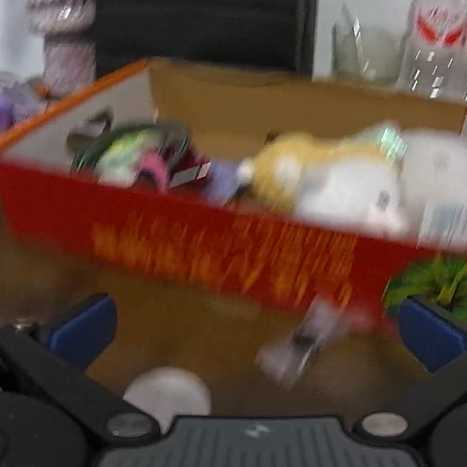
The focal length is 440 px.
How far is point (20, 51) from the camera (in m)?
0.691
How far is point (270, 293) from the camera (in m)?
0.230
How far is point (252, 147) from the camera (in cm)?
42.1
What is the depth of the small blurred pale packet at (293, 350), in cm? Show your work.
Real span ≈ 5.0 cm
Edge pixels: (267, 376), (337, 308)
Span in the image = √((337 - 267)² + (376 - 308)²) = 98 px
Depth = focal length · real span / span in the image = 440 · 5.0 / 98 = 22.4 cm
